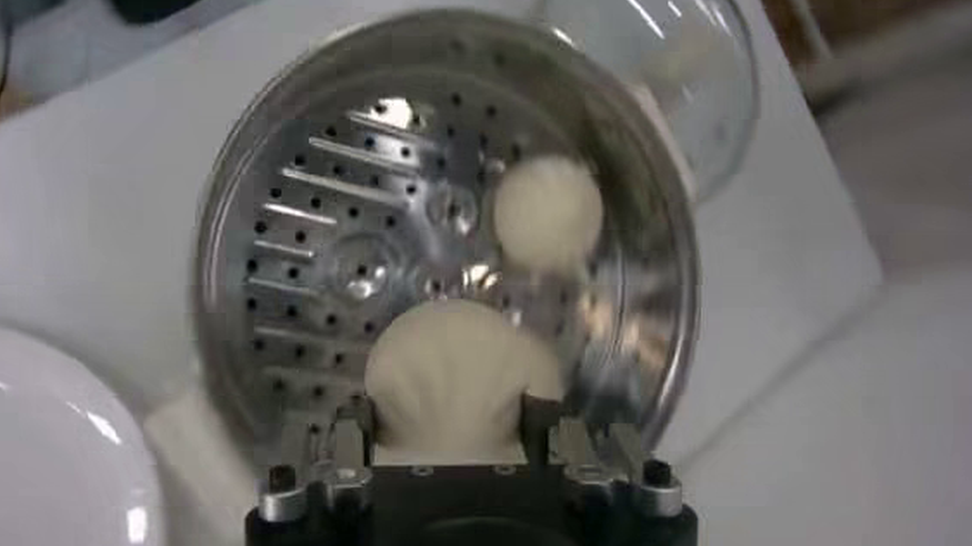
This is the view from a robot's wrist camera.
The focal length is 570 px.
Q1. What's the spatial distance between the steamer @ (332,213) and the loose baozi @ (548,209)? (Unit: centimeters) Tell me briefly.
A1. Roughly 14 cm in a straight line.

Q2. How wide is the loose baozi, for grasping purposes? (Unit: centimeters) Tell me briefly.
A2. Probably around 7 cm.

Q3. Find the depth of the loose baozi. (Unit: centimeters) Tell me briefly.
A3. Depth: 36 cm.

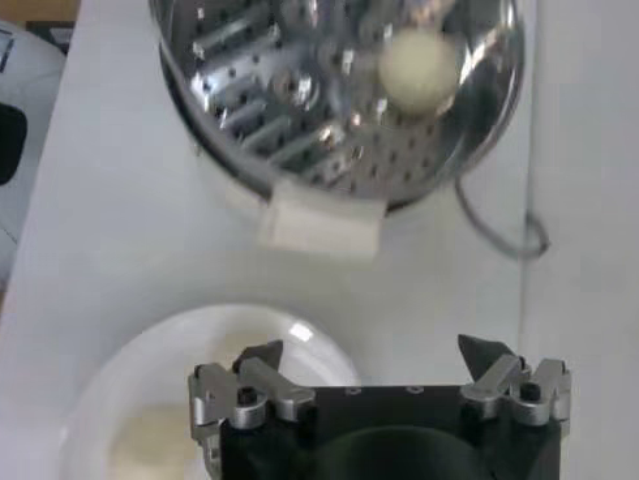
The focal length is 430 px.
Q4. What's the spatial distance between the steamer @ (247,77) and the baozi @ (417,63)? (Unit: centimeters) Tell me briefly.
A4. Roughly 14 cm in a straight line.

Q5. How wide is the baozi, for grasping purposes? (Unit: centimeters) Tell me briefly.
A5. Probably around 7 cm.

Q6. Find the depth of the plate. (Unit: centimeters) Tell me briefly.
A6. Depth: 44 cm.

